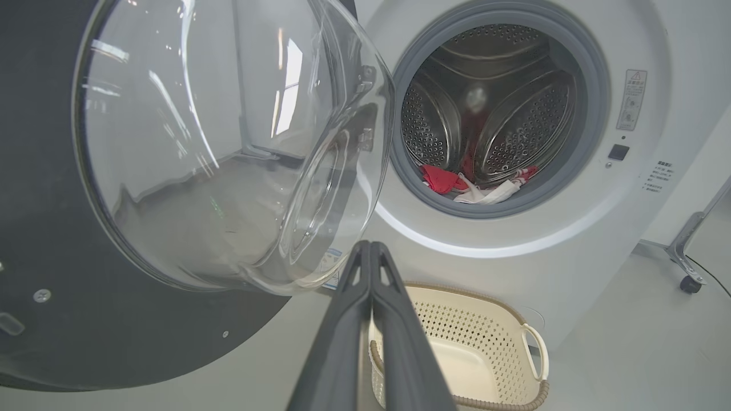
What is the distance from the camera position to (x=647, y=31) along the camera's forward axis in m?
0.32

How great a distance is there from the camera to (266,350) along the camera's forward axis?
1.803 feet

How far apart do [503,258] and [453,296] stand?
0.425 feet

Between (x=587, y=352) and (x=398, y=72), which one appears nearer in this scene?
(x=398, y=72)

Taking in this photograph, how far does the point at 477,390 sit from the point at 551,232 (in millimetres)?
325

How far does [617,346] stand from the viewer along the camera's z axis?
656 mm

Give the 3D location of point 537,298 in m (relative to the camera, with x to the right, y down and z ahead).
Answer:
(0.334, 0.159, 0.533)

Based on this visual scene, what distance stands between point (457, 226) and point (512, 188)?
0.12 metres

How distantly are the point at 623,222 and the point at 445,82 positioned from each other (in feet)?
1.53

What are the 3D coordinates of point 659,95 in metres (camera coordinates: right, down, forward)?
(0.391, -0.162, 0.347)

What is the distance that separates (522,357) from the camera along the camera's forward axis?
47.7 cm

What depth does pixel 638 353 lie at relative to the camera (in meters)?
0.64

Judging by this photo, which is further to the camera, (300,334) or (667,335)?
(667,335)

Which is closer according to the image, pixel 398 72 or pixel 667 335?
pixel 398 72

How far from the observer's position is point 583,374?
0.58 m

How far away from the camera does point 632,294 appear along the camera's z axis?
83.8 centimetres

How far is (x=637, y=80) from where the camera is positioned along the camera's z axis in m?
0.35

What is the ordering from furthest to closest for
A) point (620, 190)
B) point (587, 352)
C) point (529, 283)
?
point (587, 352) → point (529, 283) → point (620, 190)

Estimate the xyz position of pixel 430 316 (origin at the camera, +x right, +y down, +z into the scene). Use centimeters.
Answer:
(14.1, 21.4, 59.8)

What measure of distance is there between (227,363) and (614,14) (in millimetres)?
806

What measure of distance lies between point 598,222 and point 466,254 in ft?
0.70

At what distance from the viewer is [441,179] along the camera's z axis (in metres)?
0.53

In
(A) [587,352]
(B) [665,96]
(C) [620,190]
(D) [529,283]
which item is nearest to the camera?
(B) [665,96]
